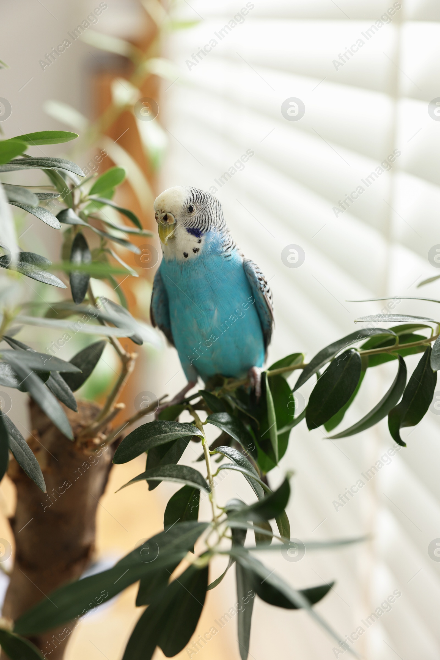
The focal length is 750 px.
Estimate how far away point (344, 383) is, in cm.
37.3
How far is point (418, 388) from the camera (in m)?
0.37
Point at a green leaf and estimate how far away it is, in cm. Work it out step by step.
Position in the image: (110, 579)
Opposite edges: (15, 631), (208, 525)
Size in pixels = √((208 - 15)² + (631 - 525)²) = 220 px
Physical size ≈ 8.5 cm
Distance from the camera = focal length × physical size / size in pixels = 750 × 8.5 / 220 = 29.0 cm
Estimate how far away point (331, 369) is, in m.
0.38
